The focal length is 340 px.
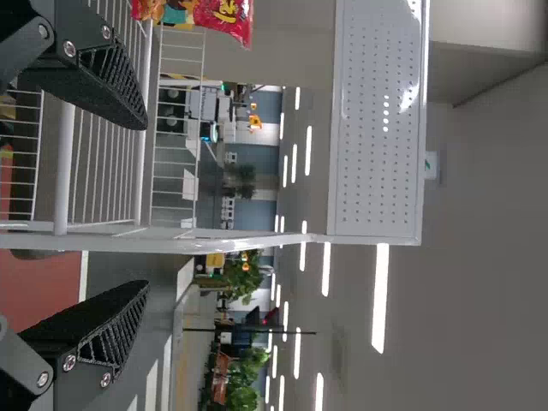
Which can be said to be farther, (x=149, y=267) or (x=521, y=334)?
(x=149, y=267)

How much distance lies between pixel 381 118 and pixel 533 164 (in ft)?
5.70

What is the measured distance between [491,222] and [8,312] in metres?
2.79

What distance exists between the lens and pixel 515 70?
1.95 metres

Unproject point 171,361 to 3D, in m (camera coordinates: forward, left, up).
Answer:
(5.598, 1.772, -2.652)

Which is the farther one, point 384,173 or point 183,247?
point 384,173

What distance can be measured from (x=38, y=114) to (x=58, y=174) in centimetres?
33.7

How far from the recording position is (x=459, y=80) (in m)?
2.14

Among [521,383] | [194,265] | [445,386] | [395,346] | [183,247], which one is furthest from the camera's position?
[194,265]

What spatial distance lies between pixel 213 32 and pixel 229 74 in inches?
19.72

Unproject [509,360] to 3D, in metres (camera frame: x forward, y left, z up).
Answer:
(1.985, -1.372, -0.933)

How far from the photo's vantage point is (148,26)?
23.23 inches

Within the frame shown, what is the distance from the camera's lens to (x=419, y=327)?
2965mm

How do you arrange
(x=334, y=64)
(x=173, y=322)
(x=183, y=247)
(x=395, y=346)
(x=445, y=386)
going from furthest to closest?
1. (x=173, y=322)
2. (x=395, y=346)
3. (x=445, y=386)
4. (x=334, y=64)
5. (x=183, y=247)

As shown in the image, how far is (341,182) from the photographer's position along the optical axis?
0.64 metres

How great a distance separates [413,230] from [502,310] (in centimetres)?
188.1

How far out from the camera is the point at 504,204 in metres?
2.06

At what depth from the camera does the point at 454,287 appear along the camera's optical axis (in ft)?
8.23

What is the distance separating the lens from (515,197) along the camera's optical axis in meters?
1.98

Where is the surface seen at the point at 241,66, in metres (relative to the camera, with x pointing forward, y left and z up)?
(2.121, 0.227, 0.867)

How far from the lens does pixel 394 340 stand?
3419 mm

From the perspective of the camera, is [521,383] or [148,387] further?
[148,387]

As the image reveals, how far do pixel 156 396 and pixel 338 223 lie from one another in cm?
522.0
